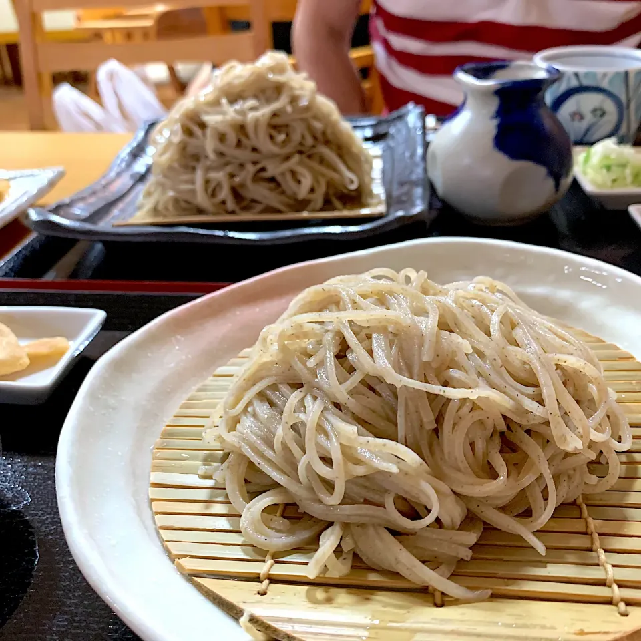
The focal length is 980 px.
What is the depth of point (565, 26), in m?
0.69
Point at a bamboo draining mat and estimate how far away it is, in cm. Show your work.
Position in the image: (276, 217)
Endpoints: (113, 225), (384, 193)
Span in pixels = sqrt((384 - 113)**2 + (225 - 193)**2) = 273 px
Actual span ~ 15.2 cm
Distance from the camera = focal length * actual span / span in pixels = 980 * 15.2 / 273 = 54.6 cm
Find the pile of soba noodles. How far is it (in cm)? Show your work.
Position in the image: (412, 425)
Endpoints: (208, 439), (615, 405)
Span in pixels = sqrt((615 - 208)**2 + (439 - 405)**2) = 408 px
Actual span ~ 15.3 cm
Distance from the camera = focal length * actual span / span in pixels = 980 * 15.3 / 408 = 36.8 cm
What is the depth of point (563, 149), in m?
0.54
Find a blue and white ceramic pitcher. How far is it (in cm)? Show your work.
Position in the image: (502, 145)
Endpoints: (493, 224), (510, 63)
Span in pixels = sqrt((510 - 493)**2 + (224 - 63)**2) = 162 px
Actual span ~ 8.8 cm
Distance from the camera = focal length * actual span / span in pixels = 980 * 8.8 / 162 = 53.2 cm
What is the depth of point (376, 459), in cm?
35.5
